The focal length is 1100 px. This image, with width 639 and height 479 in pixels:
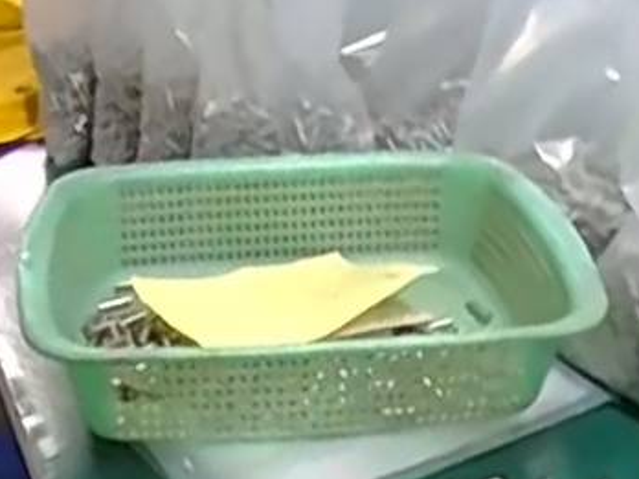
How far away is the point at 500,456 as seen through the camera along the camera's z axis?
0.593m

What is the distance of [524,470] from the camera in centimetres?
59.2

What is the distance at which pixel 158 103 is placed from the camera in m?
0.847

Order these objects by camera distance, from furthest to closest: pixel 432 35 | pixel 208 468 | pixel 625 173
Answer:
pixel 432 35, pixel 625 173, pixel 208 468

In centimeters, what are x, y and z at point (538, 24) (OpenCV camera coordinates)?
(14.0, -13.7, 71.8)

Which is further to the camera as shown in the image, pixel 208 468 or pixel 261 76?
pixel 261 76

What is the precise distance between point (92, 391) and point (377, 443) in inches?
5.87

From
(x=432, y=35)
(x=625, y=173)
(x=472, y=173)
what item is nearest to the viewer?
(x=625, y=173)

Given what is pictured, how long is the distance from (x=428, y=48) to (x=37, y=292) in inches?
14.41

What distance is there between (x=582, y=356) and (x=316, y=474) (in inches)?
6.50

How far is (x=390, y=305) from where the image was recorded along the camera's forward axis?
625 millimetres

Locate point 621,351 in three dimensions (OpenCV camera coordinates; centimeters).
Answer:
(16.1, 6.0, 59.8)

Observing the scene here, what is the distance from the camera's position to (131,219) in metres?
0.692

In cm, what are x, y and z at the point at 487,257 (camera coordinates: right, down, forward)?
(10.7, 1.2, 71.0)

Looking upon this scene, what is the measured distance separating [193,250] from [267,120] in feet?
0.322

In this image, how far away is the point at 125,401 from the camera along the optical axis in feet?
1.757

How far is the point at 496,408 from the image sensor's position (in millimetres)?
578

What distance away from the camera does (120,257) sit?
0.700 m

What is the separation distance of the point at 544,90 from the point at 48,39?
1.714 ft

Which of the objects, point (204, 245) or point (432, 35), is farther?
point (432, 35)

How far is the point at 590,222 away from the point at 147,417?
31.0 cm

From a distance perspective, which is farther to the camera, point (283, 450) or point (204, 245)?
point (204, 245)

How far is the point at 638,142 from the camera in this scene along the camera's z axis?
2.056 feet
